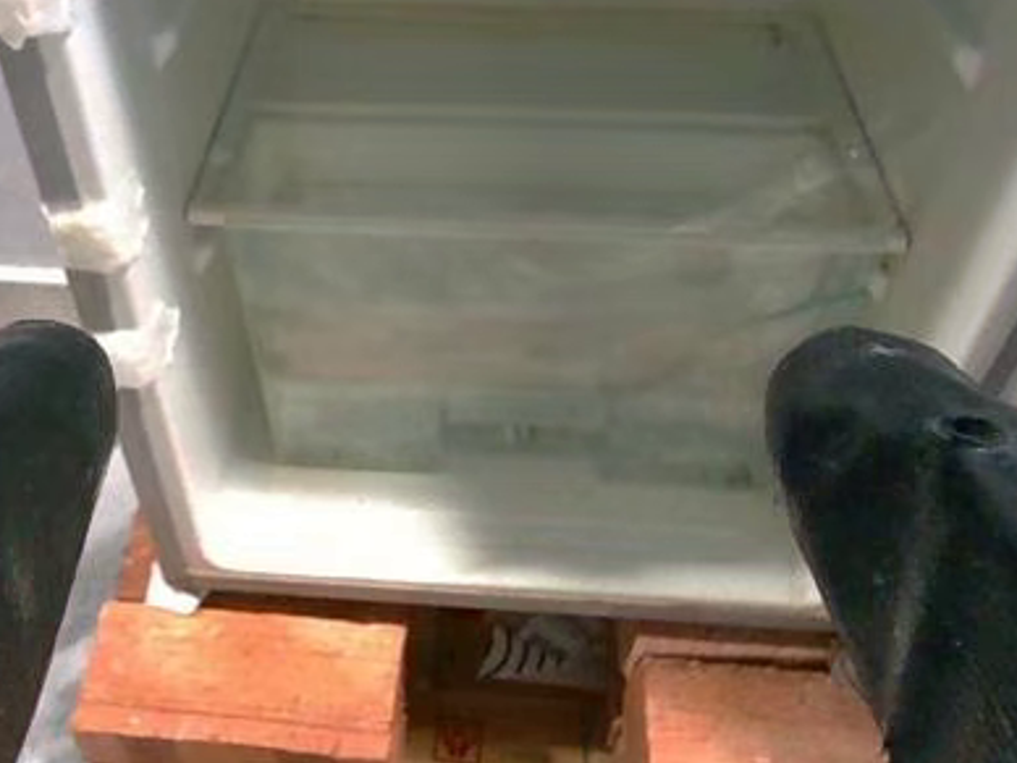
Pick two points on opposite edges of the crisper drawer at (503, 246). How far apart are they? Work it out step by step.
Real span ≈ 35.3 cm
Endpoints: (225, 240), (886, 255)
Apparent span = √((886 − 225)² + (255 − 240)²) = 661 px
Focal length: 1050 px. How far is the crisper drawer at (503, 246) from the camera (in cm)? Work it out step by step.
Depth = focal length × real span / apparent span = 1050 × 35.3 / 661 = 56.1 cm
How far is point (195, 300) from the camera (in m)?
0.59
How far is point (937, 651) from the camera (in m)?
0.07
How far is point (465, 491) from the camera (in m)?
0.70
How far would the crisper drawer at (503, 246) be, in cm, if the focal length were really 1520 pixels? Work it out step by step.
Depth = focal length × real span / apparent span = 1520 × 35.3 / 661 = 81.2 cm
